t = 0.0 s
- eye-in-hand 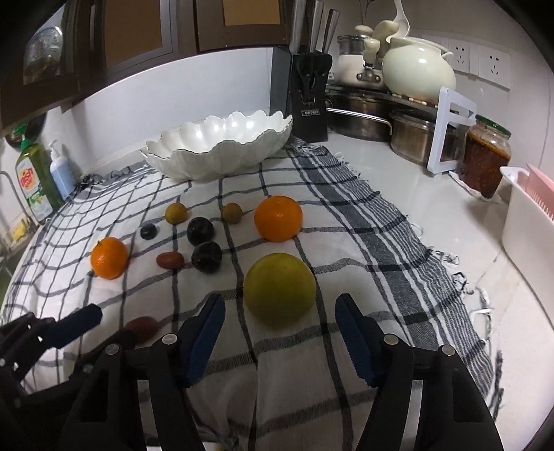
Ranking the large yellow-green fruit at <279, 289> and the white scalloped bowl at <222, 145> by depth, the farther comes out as the white scalloped bowl.
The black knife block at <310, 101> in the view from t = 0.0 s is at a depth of 36.9 cm.
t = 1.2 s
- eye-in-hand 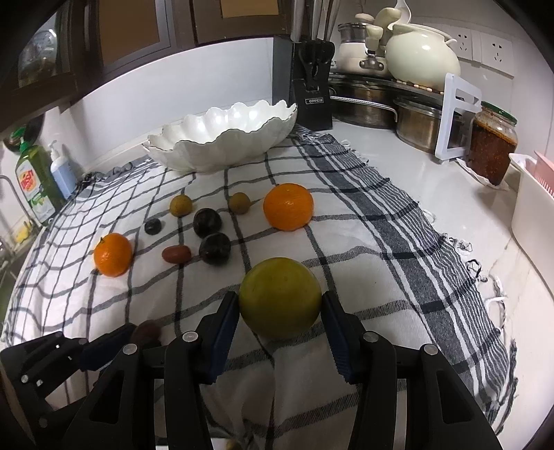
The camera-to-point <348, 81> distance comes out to 36.9 cm.
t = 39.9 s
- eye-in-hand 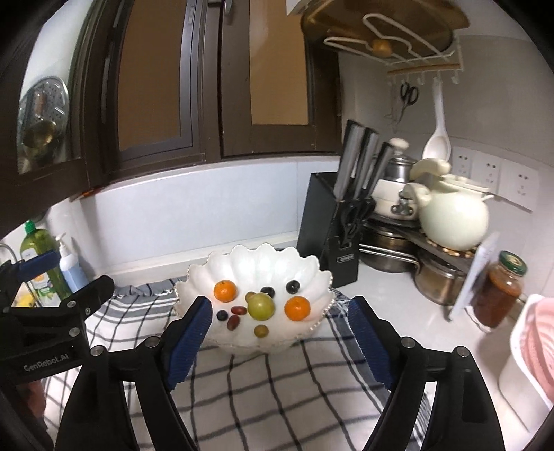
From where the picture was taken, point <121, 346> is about 27.4 cm away.
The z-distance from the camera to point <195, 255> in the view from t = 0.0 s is 17.0 cm.
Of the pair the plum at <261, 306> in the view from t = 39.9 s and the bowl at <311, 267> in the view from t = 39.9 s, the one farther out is the bowl.
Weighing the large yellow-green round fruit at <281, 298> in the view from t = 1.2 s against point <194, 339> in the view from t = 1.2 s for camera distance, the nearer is point <194, 339> in the view from t = 1.2 s.
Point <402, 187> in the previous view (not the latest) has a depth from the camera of 23.5 cm.
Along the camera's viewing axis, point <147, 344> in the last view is 7.0 cm out.
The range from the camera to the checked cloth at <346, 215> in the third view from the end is 22.5 cm.
